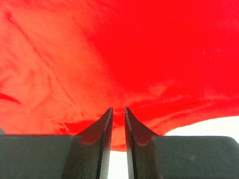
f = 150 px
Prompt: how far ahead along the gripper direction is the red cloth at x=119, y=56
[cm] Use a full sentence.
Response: Measured along the approach axis, the fingertips are short of the red cloth at x=119, y=56 by 4.4cm.

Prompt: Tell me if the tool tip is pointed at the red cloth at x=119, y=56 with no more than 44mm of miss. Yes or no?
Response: Yes.

